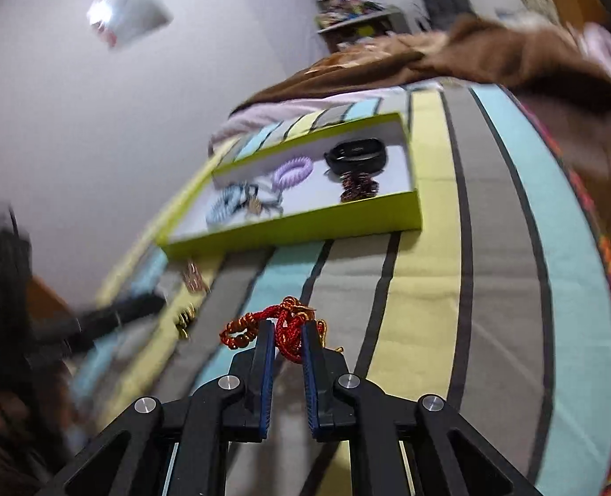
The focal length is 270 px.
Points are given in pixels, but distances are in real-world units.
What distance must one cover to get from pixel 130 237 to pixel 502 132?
1442mm

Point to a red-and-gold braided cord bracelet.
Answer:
(287,333)

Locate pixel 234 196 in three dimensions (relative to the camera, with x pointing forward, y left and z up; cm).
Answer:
(30.3, 8.1, 6.0)

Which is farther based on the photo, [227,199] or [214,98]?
[214,98]

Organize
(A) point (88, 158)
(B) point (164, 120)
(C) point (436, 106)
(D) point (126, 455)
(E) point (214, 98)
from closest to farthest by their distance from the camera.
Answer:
1. (D) point (126, 455)
2. (C) point (436, 106)
3. (A) point (88, 158)
4. (B) point (164, 120)
5. (E) point (214, 98)

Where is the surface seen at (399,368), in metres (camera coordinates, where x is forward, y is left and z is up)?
(0.122, -0.049, -0.060)

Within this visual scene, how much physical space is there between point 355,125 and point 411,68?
46.8 centimetres

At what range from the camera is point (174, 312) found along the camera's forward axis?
0.747 feet

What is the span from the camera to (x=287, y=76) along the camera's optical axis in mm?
1752

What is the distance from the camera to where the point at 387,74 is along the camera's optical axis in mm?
634

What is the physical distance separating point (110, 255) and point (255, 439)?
1.394 metres

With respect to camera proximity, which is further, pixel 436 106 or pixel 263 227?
pixel 436 106

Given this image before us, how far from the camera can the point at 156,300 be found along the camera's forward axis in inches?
6.70

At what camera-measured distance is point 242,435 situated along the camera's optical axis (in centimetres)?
6.2

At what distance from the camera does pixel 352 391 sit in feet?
0.235

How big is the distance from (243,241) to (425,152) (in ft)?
0.646

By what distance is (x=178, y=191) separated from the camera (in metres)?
1.332

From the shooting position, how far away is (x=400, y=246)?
0.178m
